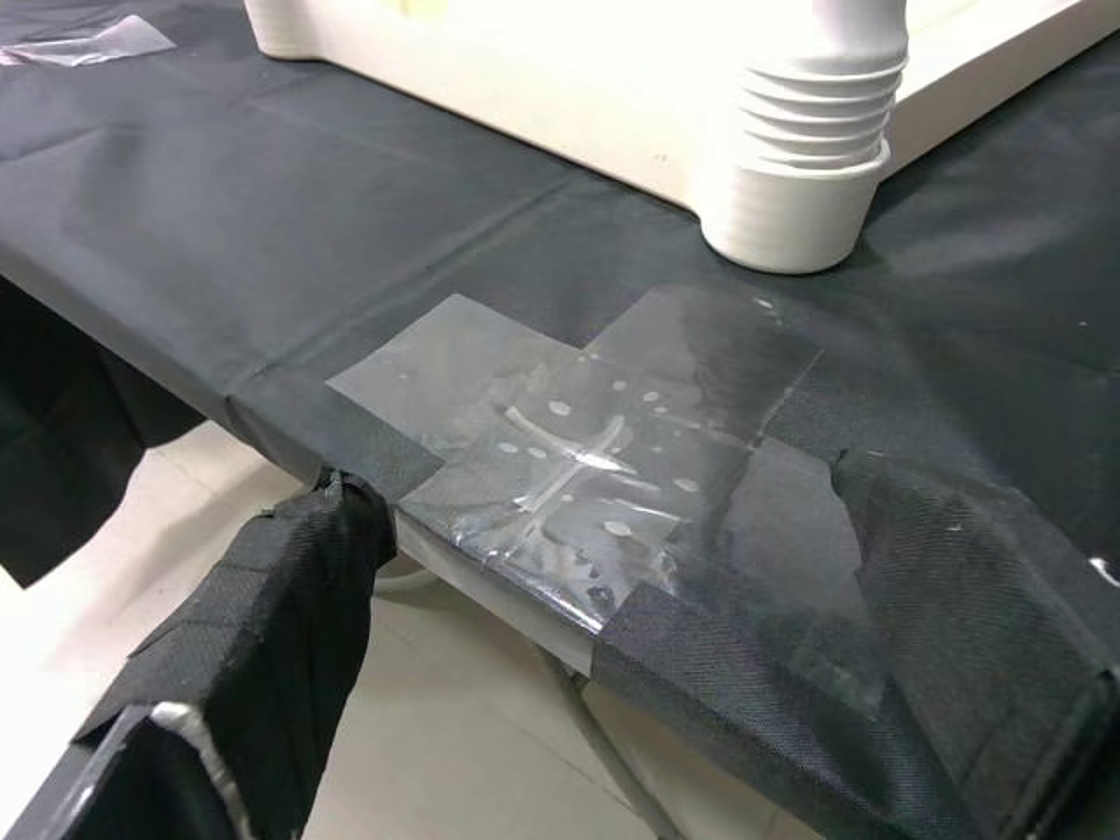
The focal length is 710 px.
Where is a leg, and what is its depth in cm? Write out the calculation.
Pixel: (807, 165)
Edge pixels: (711, 114), (887, 144)
Size in the image = √((887 − 711)² + (144 − 114)²) = 179 px
Real size ≈ 5.9 cm
Distance from the camera = focal length × real size / size in the image = 710 × 5.9 / 179 = 23.4 cm
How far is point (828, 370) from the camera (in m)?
0.224
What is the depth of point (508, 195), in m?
0.303
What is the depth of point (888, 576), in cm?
9.2
